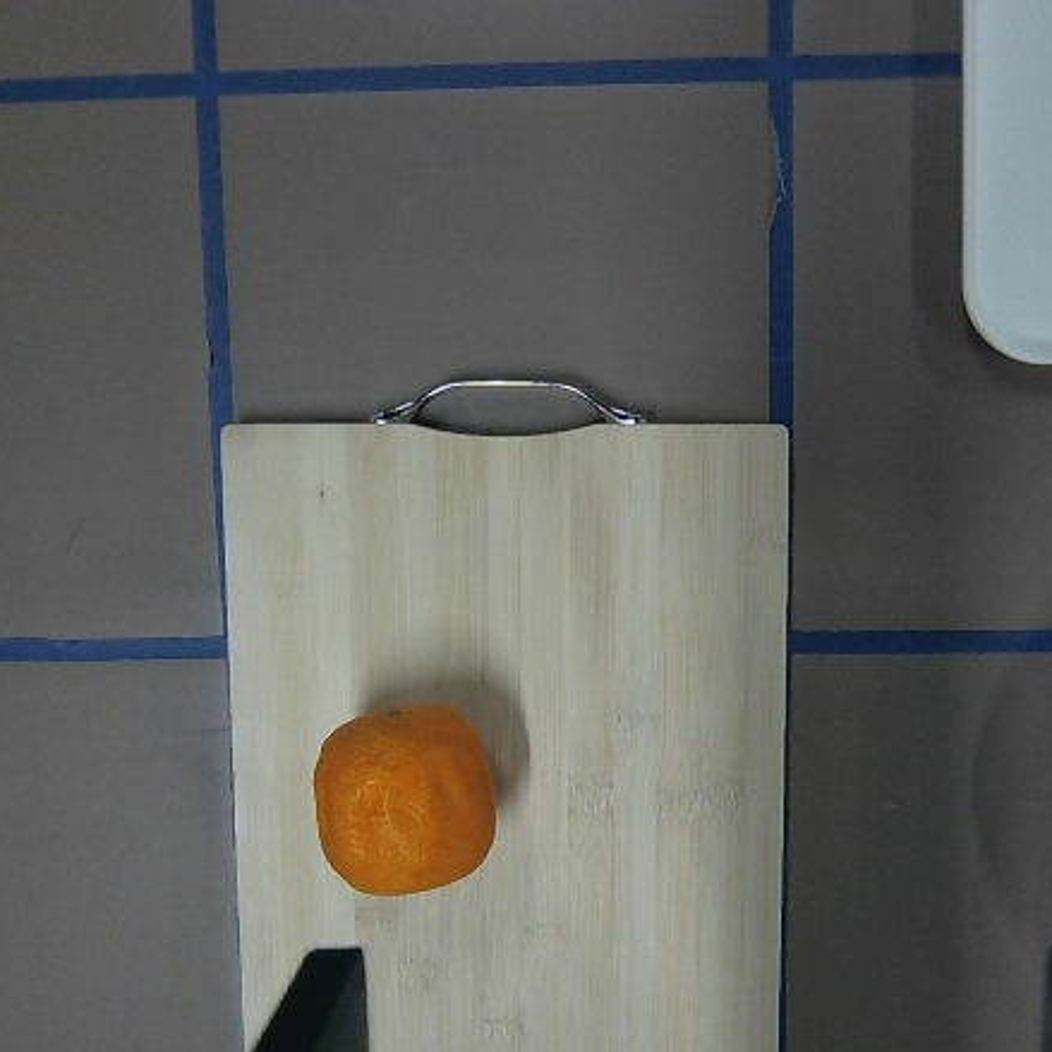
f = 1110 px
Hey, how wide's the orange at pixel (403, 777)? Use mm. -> The orange at pixel (403, 777): about 69 mm.
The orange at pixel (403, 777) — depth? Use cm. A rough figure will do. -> About 42 cm from the camera.
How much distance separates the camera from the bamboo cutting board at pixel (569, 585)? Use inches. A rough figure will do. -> Depth: 19 in.
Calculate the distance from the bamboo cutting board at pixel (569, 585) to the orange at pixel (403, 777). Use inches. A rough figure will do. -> 4 in
